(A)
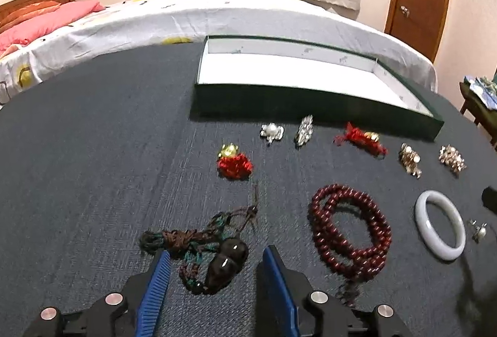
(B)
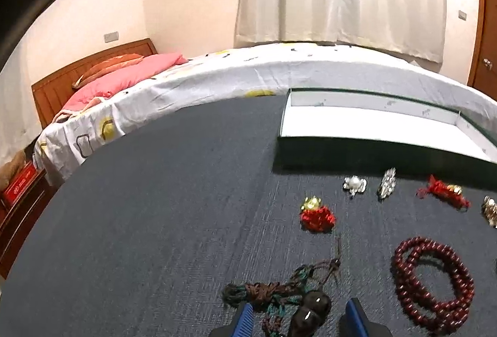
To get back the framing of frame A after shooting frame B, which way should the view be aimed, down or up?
down
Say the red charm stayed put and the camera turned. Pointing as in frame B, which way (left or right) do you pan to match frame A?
right
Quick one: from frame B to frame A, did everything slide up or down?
up
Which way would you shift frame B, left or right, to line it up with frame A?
left
